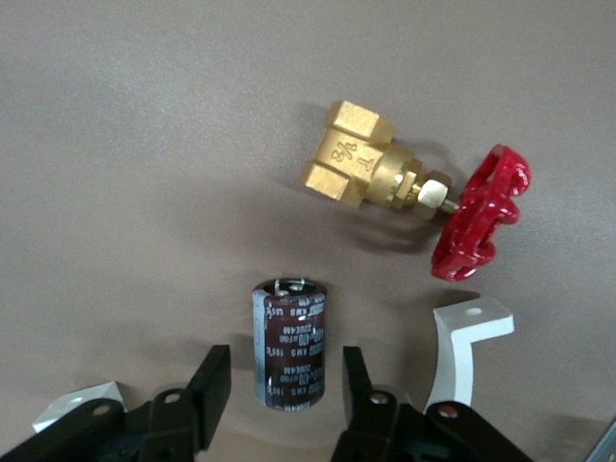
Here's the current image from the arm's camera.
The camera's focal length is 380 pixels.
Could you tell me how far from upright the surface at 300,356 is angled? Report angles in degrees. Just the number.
71
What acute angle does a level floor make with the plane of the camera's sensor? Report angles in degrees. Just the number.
9
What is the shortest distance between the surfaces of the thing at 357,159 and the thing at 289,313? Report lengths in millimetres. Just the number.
36
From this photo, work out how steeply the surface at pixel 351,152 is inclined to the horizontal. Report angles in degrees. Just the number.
14
